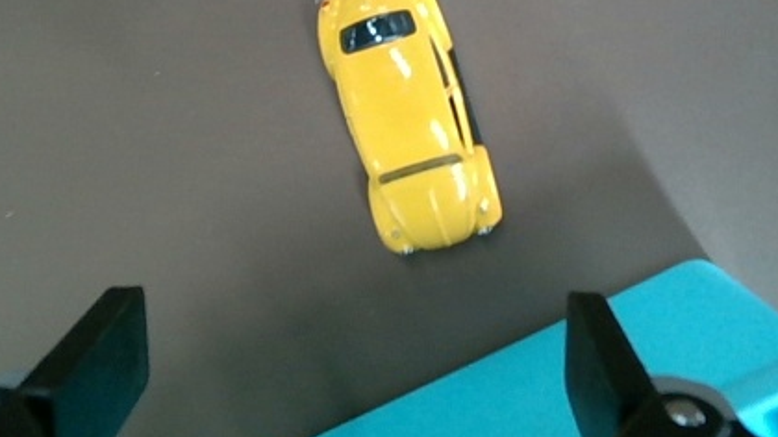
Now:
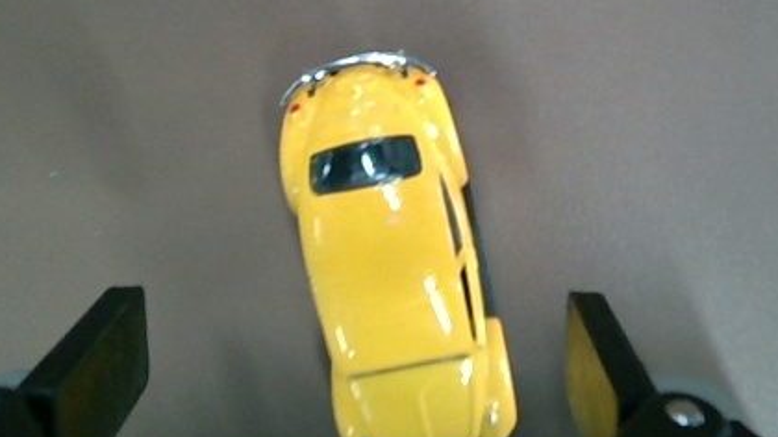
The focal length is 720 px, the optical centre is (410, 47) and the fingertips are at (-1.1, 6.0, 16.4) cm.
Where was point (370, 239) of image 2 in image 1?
[385, 81]
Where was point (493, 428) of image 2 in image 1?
[484, 214]
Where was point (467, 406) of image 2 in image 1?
[464, 200]
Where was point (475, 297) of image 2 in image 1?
[462, 121]
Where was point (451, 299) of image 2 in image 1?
[444, 120]
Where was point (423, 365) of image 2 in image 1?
[429, 167]
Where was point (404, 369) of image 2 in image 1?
[417, 171]
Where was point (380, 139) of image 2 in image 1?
[386, 14]
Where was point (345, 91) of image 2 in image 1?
out of view
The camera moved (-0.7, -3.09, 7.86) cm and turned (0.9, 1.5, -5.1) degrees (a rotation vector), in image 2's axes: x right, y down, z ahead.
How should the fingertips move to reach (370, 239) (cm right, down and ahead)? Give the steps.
In image 1: (385, 81)
Lens distortion: small
Corrected for the turn = (385, 81) rotated by (-0.9, -1.5, 5.1) degrees = (363, 89)
Disparity in y = 89 - 239 = -150 px
Pixels from centre = 89 - 47 = 42 px
Depth = (focal length * move down - pixels from centre * move ahead) / disparity = (720 * (-3.09) - 42 * 7.86) / (-150) = (-2224.8 - 330.12) / (-150) = -2554.92 / (-150) = 17.0 cm
Right of the camera = (x - centre x) * depth / focal length = (370 - 410) * 17.0 / 720 = -0.9 cm
Down from the camera = (y - centre y) * depth / focal length = (239 - 47) * 17.0 / 720 = 4.5 cm
From the fingertips = (right, down, depth) - fingertips = (-0.9, 4.5, 17.0) - (-1.1, 6.0, 16.4) = (0.2, -1.5, 0.6) cm
If I closed now, would that point be between the fingertips? maybe
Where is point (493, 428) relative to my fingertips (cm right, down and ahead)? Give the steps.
In image 1: (484, 214)
Lens distortion: small
Corrected for the turn = (484, 214) rotated by (-0.9, -1.5, 5.1) degrees = (450, 231)
Disparity in y = 231 - 428 = -197 px
Pixels from centre = 231 - 47 = 184 px
Depth = (focal length * move down - pixels from centre * move ahead) / disparity = (720 * (-3.09) - 184 * 7.86) / (-197) = (-2224.8 - 1446.24) / (-197) = -3671.04 / (-197) = 18.6 cm
Right of the camera ≈ 2.2 cm
Down from the camera ≈ 10.0 cm
From the fingertips = (right, down, depth) - fingertips = (2.2, 10.0, 18.6) - (-1.1, 6.0, 16.4) = (3.3, 4.0, 2.2) cm
If I closed now, would that point be between the fingertips? no
